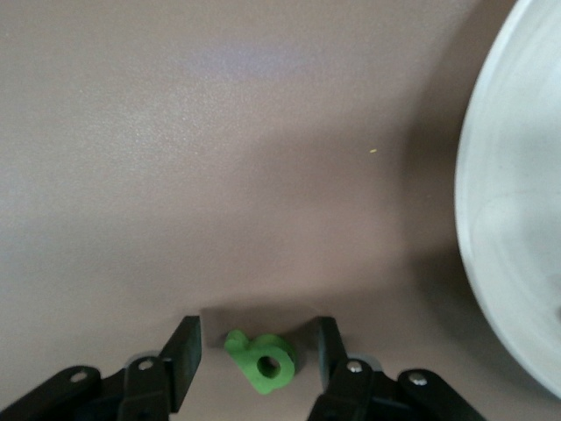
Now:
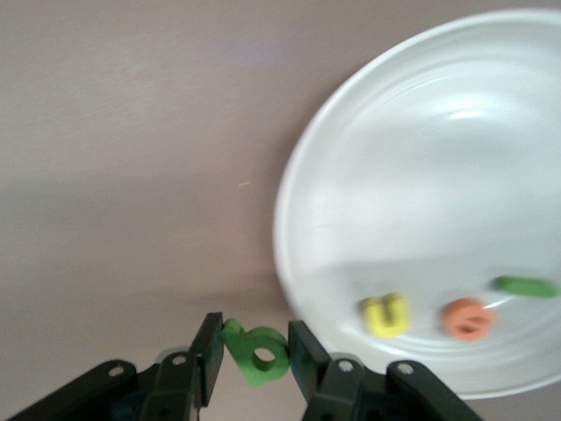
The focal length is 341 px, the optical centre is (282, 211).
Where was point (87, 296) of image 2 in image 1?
[162, 341]
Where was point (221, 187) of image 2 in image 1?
[339, 162]
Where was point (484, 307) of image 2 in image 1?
out of view
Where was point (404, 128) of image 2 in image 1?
out of view
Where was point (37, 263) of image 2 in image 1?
[95, 303]
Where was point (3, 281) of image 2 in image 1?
[56, 331]
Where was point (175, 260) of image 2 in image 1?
[280, 277]
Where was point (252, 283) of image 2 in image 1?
[393, 297]
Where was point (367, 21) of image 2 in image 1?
out of view
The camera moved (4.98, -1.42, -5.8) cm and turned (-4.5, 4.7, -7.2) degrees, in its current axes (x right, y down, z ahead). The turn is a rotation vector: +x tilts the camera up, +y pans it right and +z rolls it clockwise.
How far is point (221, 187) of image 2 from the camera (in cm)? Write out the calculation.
Match in image 1: (339, 162)
Lens distortion: small
Without the rotation = (339, 162) rotated by (4.5, -4.7, 7.2) degrees = (319, 141)
Parallax in x = 319 − 221 = 98 px
Pixels from centre = 319 − 282 = 37 px
Depth = (focal length × move right − pixels from centre × move ahead) / parallax = (341 × 4.98 − 37 × (-5.8)) / 98 = (1698.18 − (-214.6)) / 98 = 1912.78 / 98 = 19.5 cm
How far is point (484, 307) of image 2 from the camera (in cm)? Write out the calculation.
Match in image 1: out of view, so can't triangulate
Depth ≈ 19.5 cm
